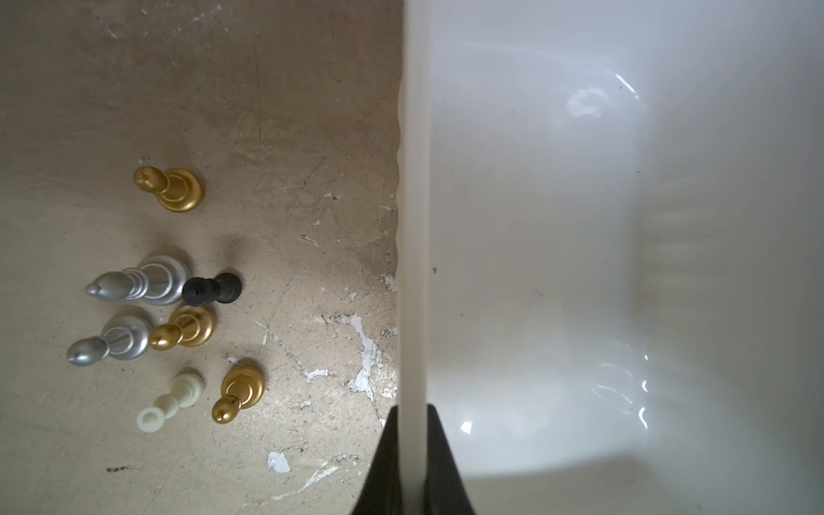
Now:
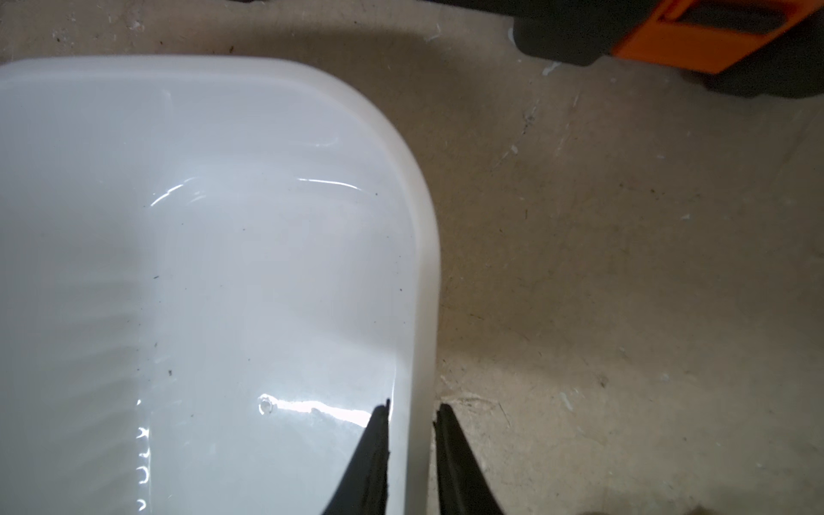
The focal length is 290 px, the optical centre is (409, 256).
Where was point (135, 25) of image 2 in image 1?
out of view
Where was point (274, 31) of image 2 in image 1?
out of view
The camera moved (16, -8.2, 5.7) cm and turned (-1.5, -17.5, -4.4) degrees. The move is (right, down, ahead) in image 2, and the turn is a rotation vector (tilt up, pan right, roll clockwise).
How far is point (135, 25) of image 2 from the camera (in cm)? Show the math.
Same point in image 1: out of view, so can't triangulate
Estimated depth ≈ 14.8 cm
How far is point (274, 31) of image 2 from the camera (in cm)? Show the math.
Same point in image 1: out of view, so can't triangulate
Estimated depth ≈ 13.9 cm
